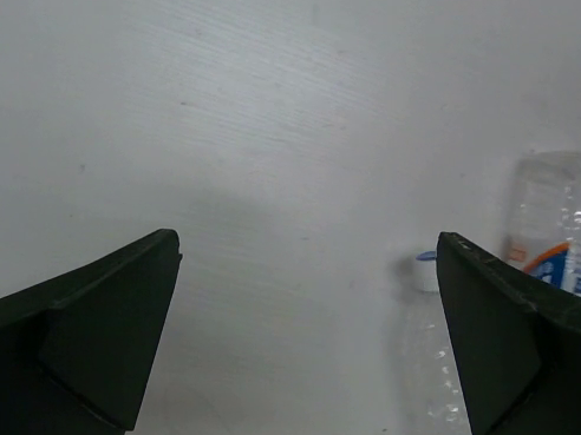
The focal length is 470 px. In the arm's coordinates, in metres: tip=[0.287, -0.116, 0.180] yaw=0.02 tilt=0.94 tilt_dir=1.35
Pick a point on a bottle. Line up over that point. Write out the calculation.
Bottle: at (570, 199)
Where the gripper would land: (236, 217)
Offset right in the picture ≈ 0.238 m
Offset up in the picture ≈ 0.011 m
Picture right, in the arm's axes = (cos(yaw), sin(yaw)) = (cos(0.02), sin(0.02)) = (1.000, 0.020)
Picture up, in the arm's axes = (-sin(yaw), cos(yaw)) = (-0.020, 1.000)
Move = offset right · picture right + offset up · picture up = 0.238 · (1.000, 0.020) + 0.011 · (-0.020, 1.000) = (0.238, 0.016) m
Goal = tip + move = (0.287, -0.116) + (0.238, 0.016) = (0.525, -0.100) m
Length of the move = √(0.238² + 0.016²) = 0.239 m
Lined up before moving (within 0.02 m)? 0.239 ≥ 0.02, so no
